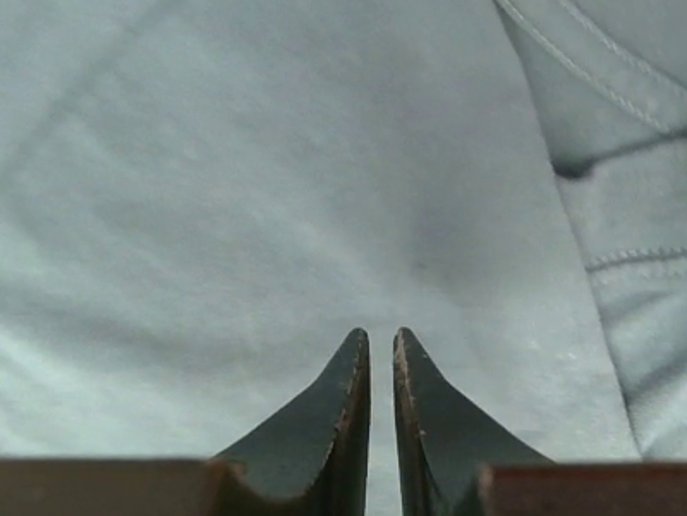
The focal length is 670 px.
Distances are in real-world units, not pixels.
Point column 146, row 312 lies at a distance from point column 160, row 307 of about 0.5 centimetres.
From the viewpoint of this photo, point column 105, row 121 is 16.5 centimetres away.
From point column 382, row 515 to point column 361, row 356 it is 9.3 centimetres.
